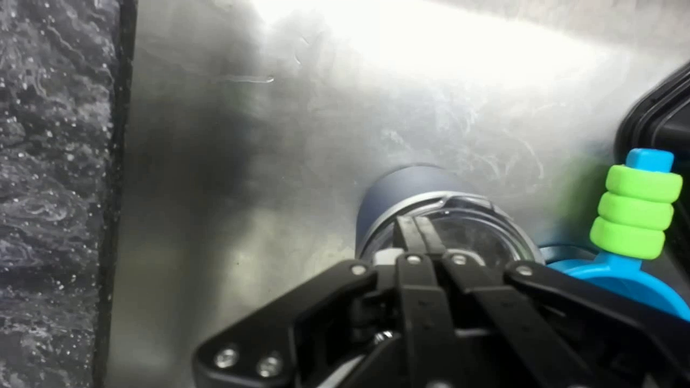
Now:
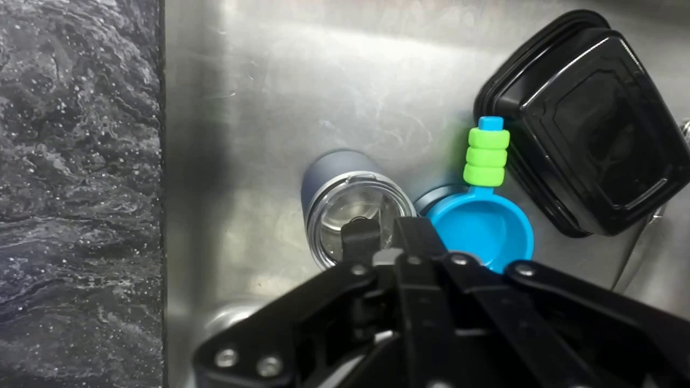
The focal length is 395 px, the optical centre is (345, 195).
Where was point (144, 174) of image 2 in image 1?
[81, 161]
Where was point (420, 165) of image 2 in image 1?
[521, 212]
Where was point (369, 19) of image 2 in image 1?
out of view
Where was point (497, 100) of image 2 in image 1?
[661, 127]
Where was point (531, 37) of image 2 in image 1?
out of view
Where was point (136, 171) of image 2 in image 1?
[69, 155]
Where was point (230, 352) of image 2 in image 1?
on the gripper
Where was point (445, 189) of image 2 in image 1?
[555, 251]
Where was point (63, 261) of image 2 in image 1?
out of view
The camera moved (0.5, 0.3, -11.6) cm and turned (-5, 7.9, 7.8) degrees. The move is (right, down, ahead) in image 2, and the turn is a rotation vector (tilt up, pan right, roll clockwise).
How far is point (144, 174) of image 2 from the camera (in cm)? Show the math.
In image 1: (81, 161)
Lens distortion: small
Without the rotation = (81, 161) rotated by (5, -7.9, -7.8) degrees = (-14, 165)
Shift in x = -14 - 144 = -158 px
Pixels from centre = -14 - 345 = -359 px
Depth = (focal length * move right - pixels from centre * move ahead) / shift = (395 * 0.5 - (-359) * (-11.6)) / (-158) = (197.5 - 4164.4) / (-158) = -3966.9 / (-158) = 25.1 cm
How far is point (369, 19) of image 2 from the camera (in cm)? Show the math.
In image 1: out of view, so can't triangulate
Depth ~ 35.9 cm
